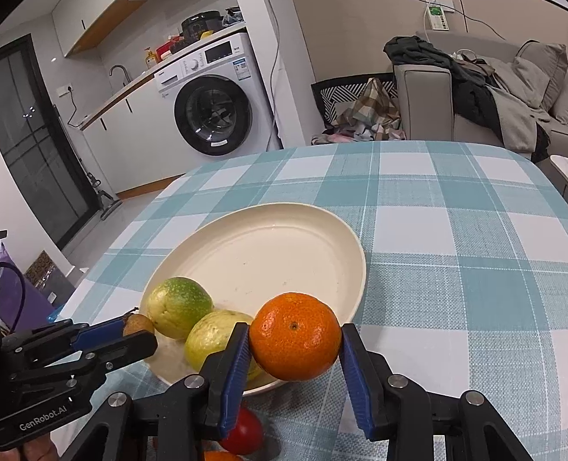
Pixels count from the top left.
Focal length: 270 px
Question: how much behind the surface at 222,342 is the surface at 336,94
Give it in inches. Digits only.
Answer: 55.7

Question: Given the surface at 212,318 and the surface at 248,222, return the one closer to the camera.
Answer: surface at 212,318

Question: the depth at the surface at 155,169 in inches? Digits only.
Answer: 72.1

Question: Distance, the surface at 336,94 to the surface at 212,318 in inches? Digits only.
Answer: 68.0

Question: How much depth separates the surface at 301,328 from the surface at 356,66 in inches? Digits only.
Answer: 52.5

